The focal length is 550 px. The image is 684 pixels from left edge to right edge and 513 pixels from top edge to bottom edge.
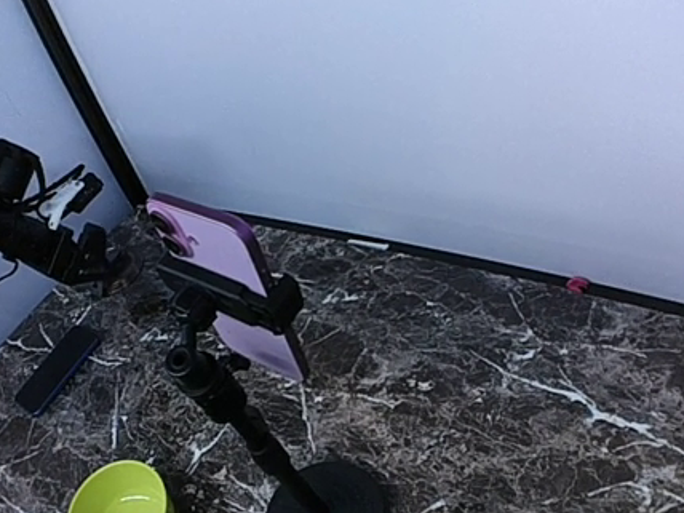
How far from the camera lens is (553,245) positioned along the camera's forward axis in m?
0.591

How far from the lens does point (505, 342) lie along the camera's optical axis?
0.540 m

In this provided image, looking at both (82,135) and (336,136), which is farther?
(82,135)

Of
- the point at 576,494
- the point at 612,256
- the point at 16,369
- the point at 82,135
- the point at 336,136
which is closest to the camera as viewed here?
the point at 576,494

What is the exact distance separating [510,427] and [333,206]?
400mm

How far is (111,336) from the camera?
2.307 feet

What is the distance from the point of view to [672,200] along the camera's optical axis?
0.470m

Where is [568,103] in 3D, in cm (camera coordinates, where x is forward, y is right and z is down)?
(47.1, 21.1, -14.5)

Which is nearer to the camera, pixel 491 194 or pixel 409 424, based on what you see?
pixel 409 424

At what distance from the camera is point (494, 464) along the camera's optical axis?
445 millimetres

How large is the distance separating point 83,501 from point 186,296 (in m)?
0.324

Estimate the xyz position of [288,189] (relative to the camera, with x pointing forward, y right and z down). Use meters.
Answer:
(0.778, -0.076, -0.096)

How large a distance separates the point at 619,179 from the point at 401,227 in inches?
11.66

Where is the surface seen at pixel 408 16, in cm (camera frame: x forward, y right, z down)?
(50.0, 6.5, -23.4)

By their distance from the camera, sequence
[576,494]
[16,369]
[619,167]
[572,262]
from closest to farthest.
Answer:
[576,494]
[619,167]
[572,262]
[16,369]

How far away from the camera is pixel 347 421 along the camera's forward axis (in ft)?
1.698

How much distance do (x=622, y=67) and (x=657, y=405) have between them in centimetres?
30.4

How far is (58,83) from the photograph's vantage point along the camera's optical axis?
2.723 feet

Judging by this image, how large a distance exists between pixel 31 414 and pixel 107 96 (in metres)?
0.535

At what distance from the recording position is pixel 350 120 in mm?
632

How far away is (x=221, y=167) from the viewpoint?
82.4 centimetres

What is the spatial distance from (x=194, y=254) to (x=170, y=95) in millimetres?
571

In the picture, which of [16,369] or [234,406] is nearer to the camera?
[234,406]
